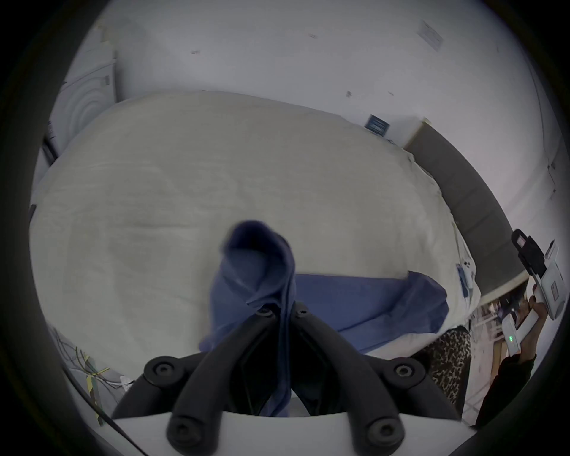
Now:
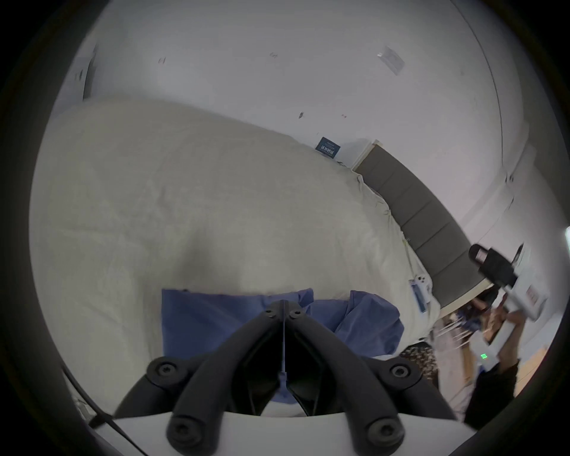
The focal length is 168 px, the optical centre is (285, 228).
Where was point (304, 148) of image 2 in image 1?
[356, 128]
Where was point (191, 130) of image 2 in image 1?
[246, 120]
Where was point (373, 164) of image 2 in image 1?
[422, 142]
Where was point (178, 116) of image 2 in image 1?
[228, 107]
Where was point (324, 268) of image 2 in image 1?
[385, 248]
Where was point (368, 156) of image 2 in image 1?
[418, 134]
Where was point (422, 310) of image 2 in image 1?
[465, 295]
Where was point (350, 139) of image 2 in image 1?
[399, 116]
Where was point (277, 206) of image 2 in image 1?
[342, 191]
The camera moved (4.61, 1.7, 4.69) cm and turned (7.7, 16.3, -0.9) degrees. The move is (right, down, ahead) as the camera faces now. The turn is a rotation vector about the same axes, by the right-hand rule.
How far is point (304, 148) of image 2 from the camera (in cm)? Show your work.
In image 1: (356, 128)
Lens distortion: too large to triangulate
Depth by eye ≈ 96.2 cm
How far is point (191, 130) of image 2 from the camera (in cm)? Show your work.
In image 1: (246, 120)
Lens distortion: too large to triangulate
Depth by eye ≈ 46.9 cm
